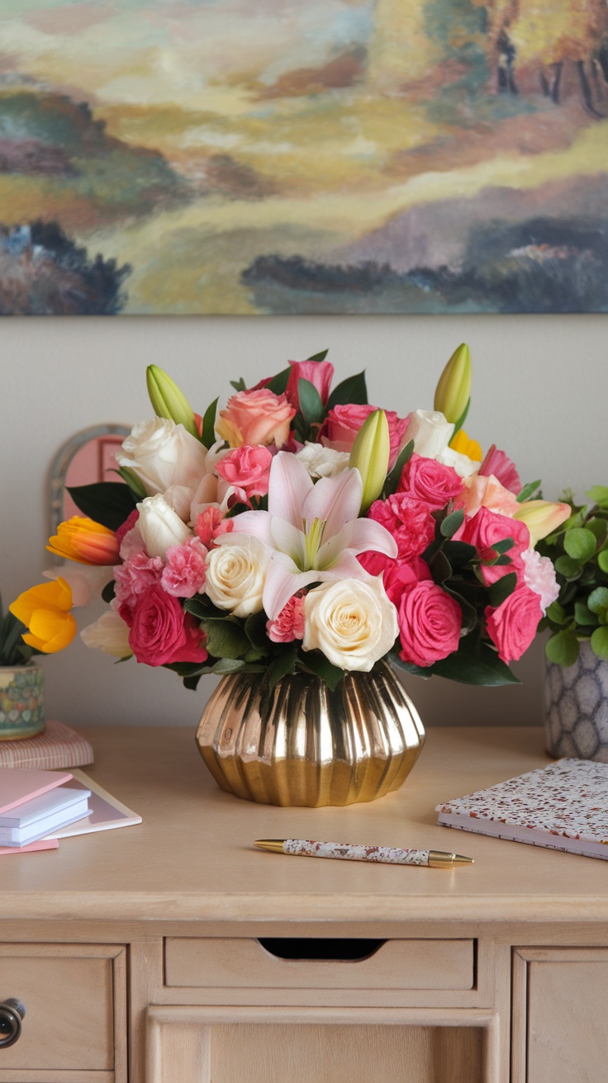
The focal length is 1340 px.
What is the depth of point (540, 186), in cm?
122.3
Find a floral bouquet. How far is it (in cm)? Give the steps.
Position in the image: (306, 536)
Endpoints: (50, 545), (566, 514)
Apparent size = sqrt((566 - 50)^2 + (545 - 514)^2) = 517 px
Actual size ≈ 35.2 cm
Distance from the camera = focal length * actual size / apparent size = 1340 * 35.2 / 517 = 91.2 cm
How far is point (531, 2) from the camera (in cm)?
121.4
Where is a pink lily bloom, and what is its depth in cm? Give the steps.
Position in the image: (309, 530)
Endpoints: (222, 545), (358, 506)
Apparent size = sqrt((358 - 222)^2 + (545 - 506)^2) = 141 px
Actual size ≈ 9.6 cm
Distance from the camera = focal length * actual size / apparent size = 1340 * 9.6 / 141 = 91.2 cm
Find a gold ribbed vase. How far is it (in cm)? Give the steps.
Position in the image: (311, 738)
Endpoints: (197, 740), (424, 733)
Apparent size = sqrt((424 - 197)^2 + (740 - 733)^2) = 227 px
Actual size ≈ 16.1 cm
Distance from the camera = focal length * actual size / apparent size = 1340 * 16.1 / 227 = 95.0 cm
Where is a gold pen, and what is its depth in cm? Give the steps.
Position in the image: (362, 853)
Endpoints: (254, 843), (472, 863)
Apparent size = sqrt((472 - 254)^2 + (863 - 843)^2) = 219 px
Actual size ≈ 14.1 cm
Distance from the camera = focal length * actual size / apparent size = 1340 * 14.1 / 219 = 86.3 cm
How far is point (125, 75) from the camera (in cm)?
121.7
